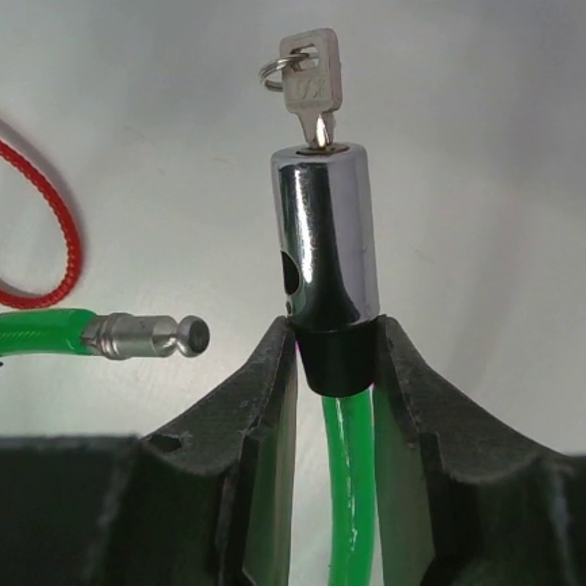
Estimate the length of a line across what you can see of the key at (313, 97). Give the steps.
True span ≈ 2.4 cm
Edge pixels: (307, 31), (318, 148)
Apparent span = √((318 - 307)² + (148 - 31)²) = 118 px
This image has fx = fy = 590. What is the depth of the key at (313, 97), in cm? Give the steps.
Depth = focal length × true span / apparent span = 590 × 2.4 / 118 = 12.0 cm
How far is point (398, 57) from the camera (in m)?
0.211
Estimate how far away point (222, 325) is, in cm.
24.4
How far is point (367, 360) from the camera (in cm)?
13.7
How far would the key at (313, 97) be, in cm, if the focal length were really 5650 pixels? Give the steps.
Depth = focal length × true span / apparent span = 5650 × 2.4 / 118 = 114.9 cm
